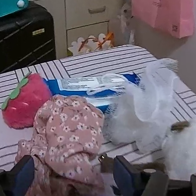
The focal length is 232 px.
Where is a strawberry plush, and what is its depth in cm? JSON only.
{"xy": [25, 104], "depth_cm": 24.2}
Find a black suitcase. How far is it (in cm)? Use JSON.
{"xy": [7, 39], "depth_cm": 76.8}
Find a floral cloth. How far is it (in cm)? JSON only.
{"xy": [69, 138], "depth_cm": 15.9}
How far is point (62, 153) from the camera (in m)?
0.150
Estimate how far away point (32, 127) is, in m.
0.264
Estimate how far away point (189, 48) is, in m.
0.825
